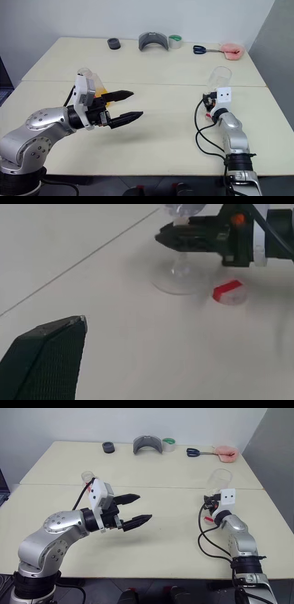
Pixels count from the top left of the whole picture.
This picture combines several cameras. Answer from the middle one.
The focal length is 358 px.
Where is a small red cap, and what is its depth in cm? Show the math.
Position in the image: (229, 292)
Opposite edges: (224, 282), (235, 304)
Span in pixels = √((235 - 224)² + (304 - 282)²) = 25 px
True span ≈ 2.7 cm
Depth = focal length × true span / span in pixels = 358 × 2.7 / 25 = 38.7 cm
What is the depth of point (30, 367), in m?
0.068
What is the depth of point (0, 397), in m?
0.062
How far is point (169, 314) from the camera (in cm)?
35.5
